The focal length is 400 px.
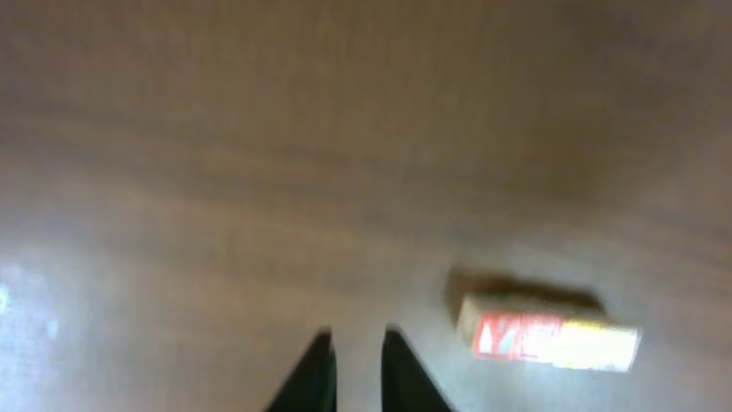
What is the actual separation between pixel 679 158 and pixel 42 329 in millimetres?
447

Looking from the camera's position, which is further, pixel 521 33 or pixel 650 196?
pixel 650 196

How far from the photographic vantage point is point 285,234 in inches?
10.17

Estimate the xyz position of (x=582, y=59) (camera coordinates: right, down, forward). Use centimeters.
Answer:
(14.3, -9.6, 26.4)

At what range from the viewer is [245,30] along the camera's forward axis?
9.16 inches

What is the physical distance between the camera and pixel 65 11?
21.8cm

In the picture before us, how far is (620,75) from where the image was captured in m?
0.27

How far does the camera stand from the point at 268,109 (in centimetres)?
24.3

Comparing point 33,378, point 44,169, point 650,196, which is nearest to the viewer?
point 44,169

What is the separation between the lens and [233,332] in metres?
0.27

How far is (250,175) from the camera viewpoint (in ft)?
0.82

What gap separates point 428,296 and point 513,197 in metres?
0.09

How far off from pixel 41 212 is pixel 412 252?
9.08 inches

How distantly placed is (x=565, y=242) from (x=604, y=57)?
128 millimetres

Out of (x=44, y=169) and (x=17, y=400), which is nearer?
(x=44, y=169)

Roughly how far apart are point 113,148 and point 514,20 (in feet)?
0.85

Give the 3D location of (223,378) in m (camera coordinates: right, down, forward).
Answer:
(-0.098, 0.118, 0.271)

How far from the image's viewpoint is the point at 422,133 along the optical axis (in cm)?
25.9

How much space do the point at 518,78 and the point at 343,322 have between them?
0.656 ft

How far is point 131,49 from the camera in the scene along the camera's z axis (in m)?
0.23

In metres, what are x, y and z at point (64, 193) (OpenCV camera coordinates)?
(-0.180, -0.008, 0.235)

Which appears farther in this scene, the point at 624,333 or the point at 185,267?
the point at 624,333

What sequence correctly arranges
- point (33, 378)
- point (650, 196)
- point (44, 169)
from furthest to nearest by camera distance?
point (650, 196) → point (33, 378) → point (44, 169)
